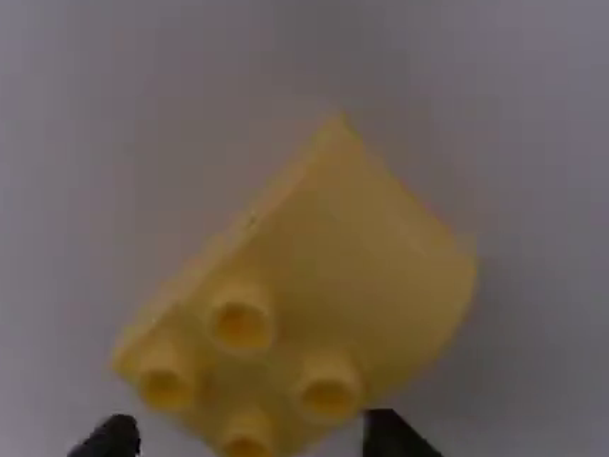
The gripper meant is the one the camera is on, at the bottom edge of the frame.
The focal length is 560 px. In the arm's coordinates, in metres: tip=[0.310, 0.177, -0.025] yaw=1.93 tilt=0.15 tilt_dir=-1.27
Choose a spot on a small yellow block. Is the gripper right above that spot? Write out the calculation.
Small yellow block: at (336, 286)
Going straight down, the gripper lands at: (254, 444)
Error right in the picture ≈ 0.013 m
Error up in the picture ≈ 0.034 m
Picture right, in the arm's axes = (cos(yaw), sin(yaw)) = (cos(1.93), sin(1.93)) = (-0.352, 0.936)
Picture up, in the arm's axes = (-sin(yaw), cos(yaw)) = (-0.936, -0.352)
Move = error right · picture right + error up · picture up = 0.013 · (-0.352, 0.936) + 0.034 · (-0.936, -0.352) = (-0.036, 0.000) m
Goal = tip + move = (0.310, 0.177) + (-0.036, 0.000) = (0.274, 0.177) m
Distance to move = √((-0.036)² + 0.000²) = 0.036 m
Lined up (within 0.02 m)? 0.036 ≥ 0.02, so no
